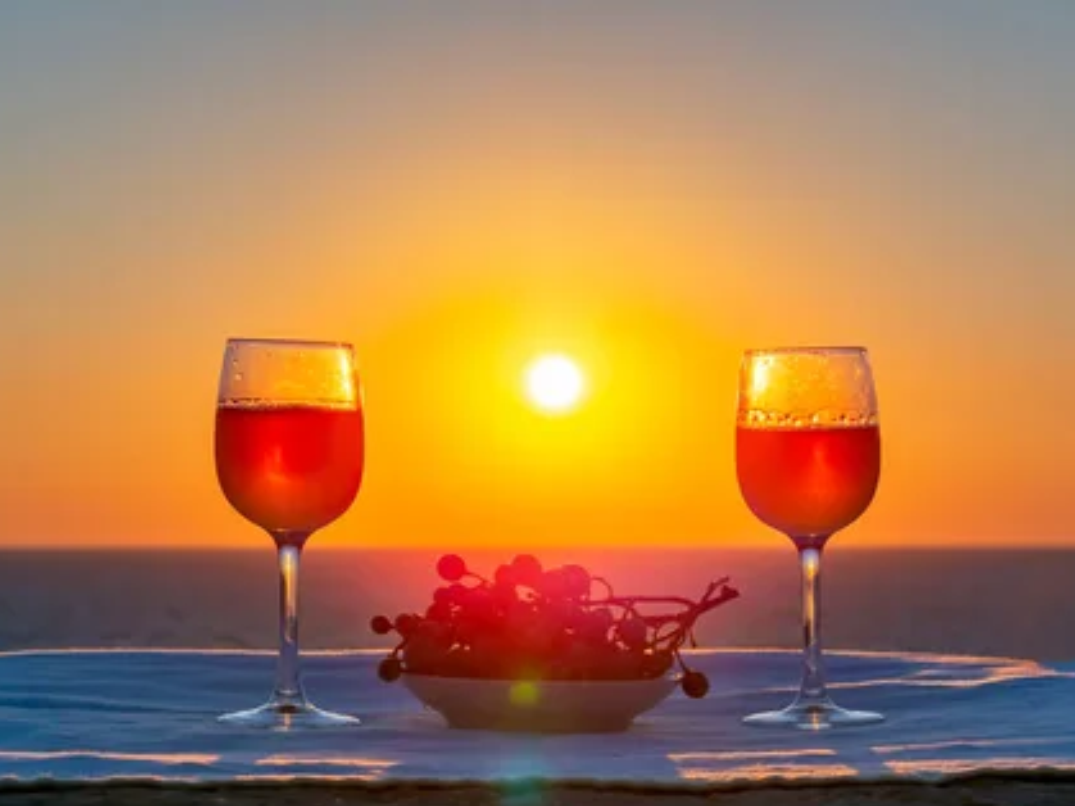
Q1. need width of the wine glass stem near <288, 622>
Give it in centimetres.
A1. 0.9 centimetres

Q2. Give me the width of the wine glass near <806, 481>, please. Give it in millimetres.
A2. 76 millimetres

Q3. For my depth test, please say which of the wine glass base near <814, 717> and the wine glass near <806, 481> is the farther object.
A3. the wine glass

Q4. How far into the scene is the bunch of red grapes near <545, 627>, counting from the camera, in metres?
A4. 1.567 metres

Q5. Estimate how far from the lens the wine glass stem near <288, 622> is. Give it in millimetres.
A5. 1730 millimetres

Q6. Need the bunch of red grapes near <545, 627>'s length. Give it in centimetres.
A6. 18.3 centimetres

